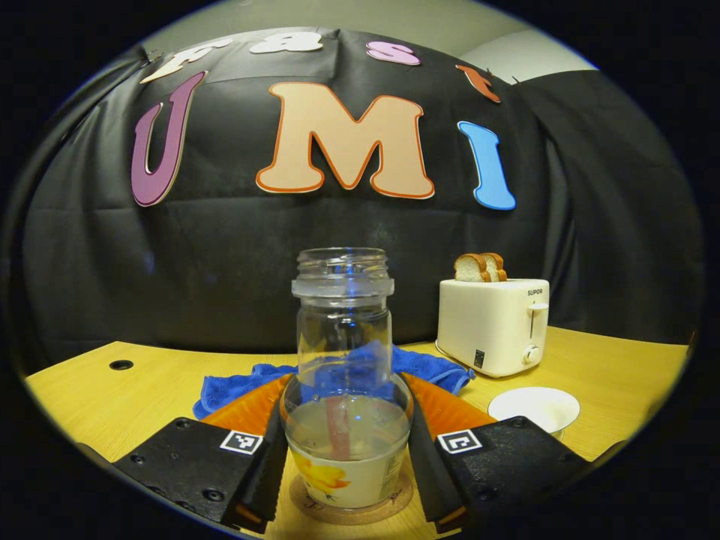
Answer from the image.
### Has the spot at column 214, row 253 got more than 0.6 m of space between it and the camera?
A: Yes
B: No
B

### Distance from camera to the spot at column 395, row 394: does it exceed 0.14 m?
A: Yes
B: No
B

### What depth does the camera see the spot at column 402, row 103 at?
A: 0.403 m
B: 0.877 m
A

